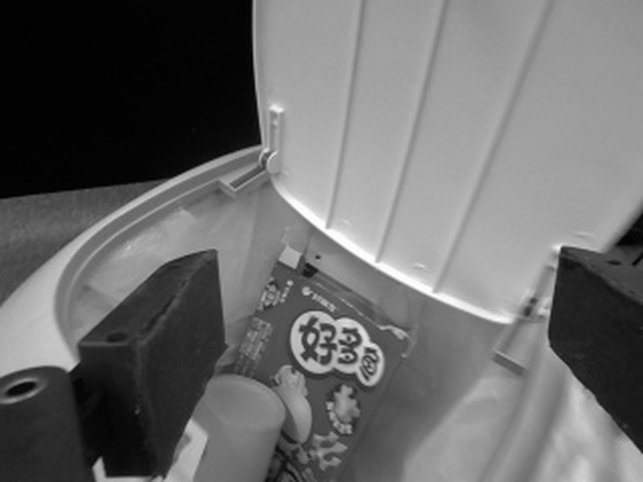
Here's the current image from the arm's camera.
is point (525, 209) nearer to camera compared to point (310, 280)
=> yes
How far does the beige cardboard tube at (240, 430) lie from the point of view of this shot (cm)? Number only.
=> 26.0
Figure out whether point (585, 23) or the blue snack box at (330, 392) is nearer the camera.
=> point (585, 23)
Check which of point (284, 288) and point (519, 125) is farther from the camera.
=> point (284, 288)
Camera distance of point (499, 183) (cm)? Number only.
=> 15.8
